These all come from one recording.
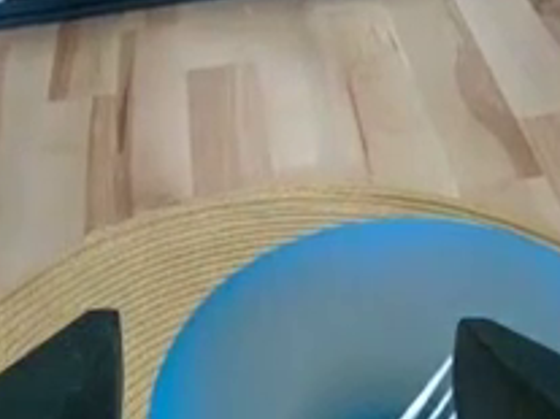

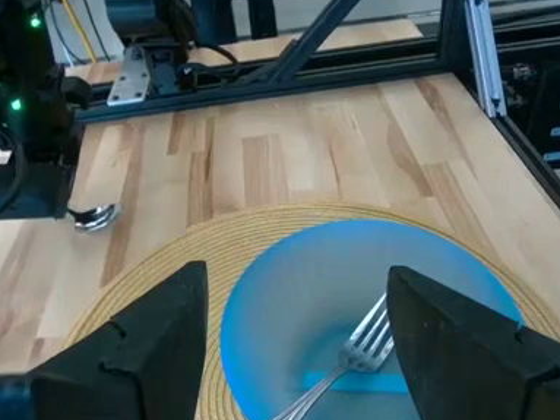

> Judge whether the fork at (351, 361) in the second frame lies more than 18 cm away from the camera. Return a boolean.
True
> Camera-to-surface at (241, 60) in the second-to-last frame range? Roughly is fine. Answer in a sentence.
Its depth is about 54 cm.
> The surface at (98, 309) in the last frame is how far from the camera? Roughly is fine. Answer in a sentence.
I'd estimate 38 cm.
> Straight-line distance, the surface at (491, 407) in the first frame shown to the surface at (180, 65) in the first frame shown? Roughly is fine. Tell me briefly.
Roughly 47 cm.
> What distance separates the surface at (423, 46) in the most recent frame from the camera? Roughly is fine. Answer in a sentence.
It's about 63 cm away.
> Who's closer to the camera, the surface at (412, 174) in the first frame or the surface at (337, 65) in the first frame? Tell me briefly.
The surface at (412, 174) in the first frame, I think.
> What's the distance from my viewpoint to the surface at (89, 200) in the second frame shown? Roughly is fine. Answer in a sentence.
The camera is 49 cm from the surface at (89, 200) in the second frame shown.
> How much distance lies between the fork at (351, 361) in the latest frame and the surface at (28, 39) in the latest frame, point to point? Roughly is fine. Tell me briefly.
~31 cm
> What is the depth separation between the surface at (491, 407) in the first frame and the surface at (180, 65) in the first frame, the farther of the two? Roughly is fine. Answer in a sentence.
The surface at (180, 65) in the first frame is 45 cm farther back.
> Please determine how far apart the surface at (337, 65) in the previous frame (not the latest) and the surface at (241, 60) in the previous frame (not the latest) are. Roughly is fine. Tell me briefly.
Estimated: 6 cm.
